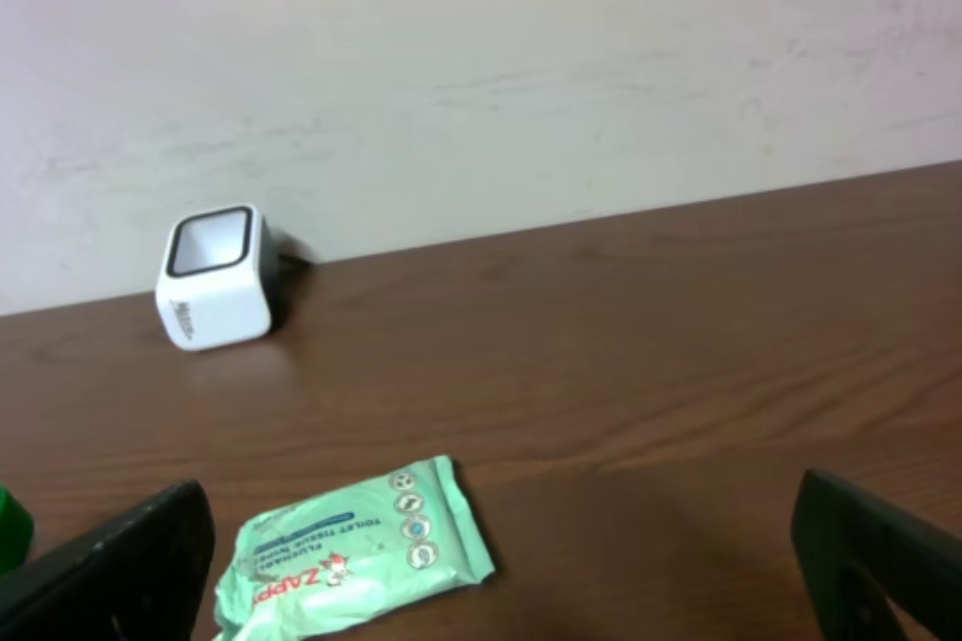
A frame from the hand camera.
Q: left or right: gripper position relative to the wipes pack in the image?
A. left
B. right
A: B
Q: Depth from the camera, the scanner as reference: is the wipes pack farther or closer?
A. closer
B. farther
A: A
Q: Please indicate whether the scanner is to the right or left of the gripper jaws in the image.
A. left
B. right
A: A
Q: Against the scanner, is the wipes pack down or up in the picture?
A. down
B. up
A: A
